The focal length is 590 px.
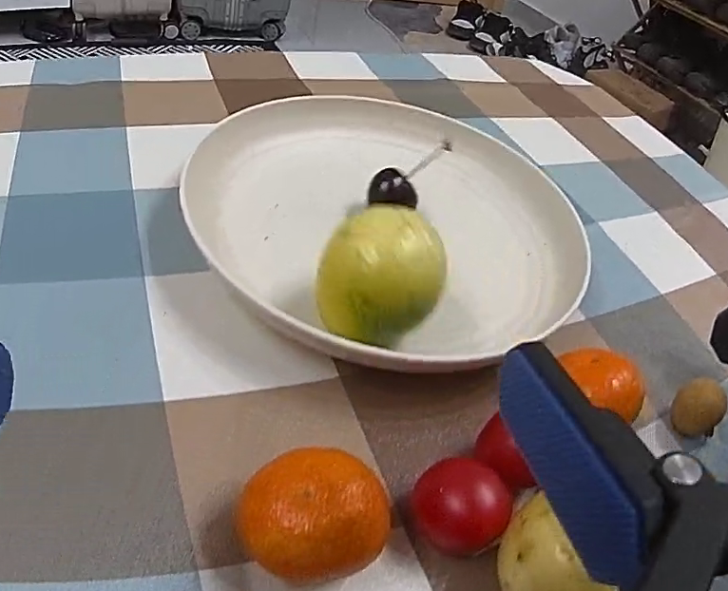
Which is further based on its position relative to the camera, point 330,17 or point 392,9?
point 392,9

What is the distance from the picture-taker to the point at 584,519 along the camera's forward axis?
0.265 ft

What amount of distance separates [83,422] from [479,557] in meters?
0.141

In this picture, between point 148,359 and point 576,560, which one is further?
point 148,359

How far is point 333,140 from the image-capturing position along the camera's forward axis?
33.1 centimetres

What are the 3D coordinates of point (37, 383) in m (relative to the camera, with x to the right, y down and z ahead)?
(-0.114, 0.037, 0.186)

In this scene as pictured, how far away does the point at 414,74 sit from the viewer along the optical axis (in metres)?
0.454

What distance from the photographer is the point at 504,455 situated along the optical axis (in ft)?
0.602

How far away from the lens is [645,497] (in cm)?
7.1

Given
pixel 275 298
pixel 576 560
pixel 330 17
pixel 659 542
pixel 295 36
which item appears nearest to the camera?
pixel 659 542

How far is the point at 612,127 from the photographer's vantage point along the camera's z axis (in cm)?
46.5

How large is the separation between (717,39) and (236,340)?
5.880ft

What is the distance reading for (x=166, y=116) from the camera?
13.09 inches

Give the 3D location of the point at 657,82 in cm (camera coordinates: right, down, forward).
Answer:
(89.4, -56.4, 149.0)

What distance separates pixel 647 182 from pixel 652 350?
0.184 meters

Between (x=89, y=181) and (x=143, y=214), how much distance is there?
40 mm

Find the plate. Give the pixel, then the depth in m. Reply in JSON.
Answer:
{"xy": [462, 158], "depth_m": 0.339}

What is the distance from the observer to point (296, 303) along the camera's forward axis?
242 mm
